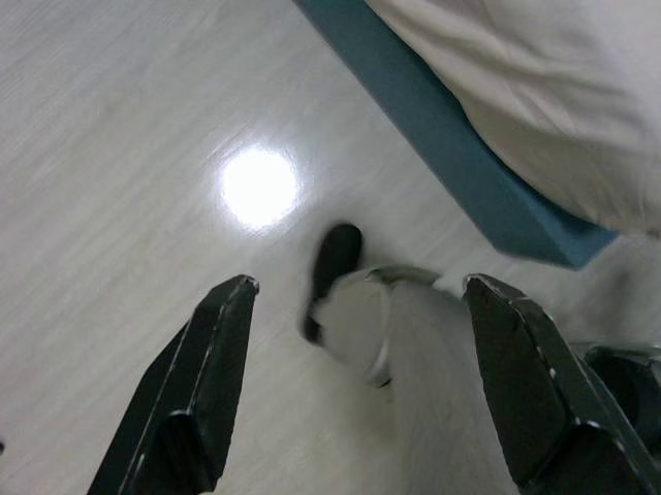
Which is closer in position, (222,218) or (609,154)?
(609,154)

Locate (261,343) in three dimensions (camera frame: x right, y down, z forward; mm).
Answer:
(-111, 155, 653)

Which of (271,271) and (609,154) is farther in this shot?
(271,271)

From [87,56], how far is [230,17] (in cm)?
21.6

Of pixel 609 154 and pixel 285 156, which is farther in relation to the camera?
pixel 285 156

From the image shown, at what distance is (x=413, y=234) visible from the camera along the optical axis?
664 mm

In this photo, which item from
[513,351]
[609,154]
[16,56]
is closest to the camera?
[513,351]

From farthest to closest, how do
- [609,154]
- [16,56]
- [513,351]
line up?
[16,56]
[609,154]
[513,351]

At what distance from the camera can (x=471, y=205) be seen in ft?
2.029

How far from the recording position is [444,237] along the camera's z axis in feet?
2.192

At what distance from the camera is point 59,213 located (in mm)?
614

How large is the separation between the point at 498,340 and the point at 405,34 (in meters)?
0.356

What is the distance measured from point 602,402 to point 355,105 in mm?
611

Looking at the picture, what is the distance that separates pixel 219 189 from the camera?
2.075ft

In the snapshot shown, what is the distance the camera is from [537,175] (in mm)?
413

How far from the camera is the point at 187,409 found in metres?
0.067

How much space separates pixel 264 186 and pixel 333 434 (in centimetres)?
41.0

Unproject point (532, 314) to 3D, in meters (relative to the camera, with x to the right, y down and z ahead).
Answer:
(0.041, 0.014, 0.085)

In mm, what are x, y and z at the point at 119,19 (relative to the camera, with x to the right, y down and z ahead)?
(-311, -329, 606)

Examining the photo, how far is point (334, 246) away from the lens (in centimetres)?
62.9

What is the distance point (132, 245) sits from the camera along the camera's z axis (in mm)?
626

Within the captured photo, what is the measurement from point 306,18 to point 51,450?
746 millimetres

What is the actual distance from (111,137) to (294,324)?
392mm
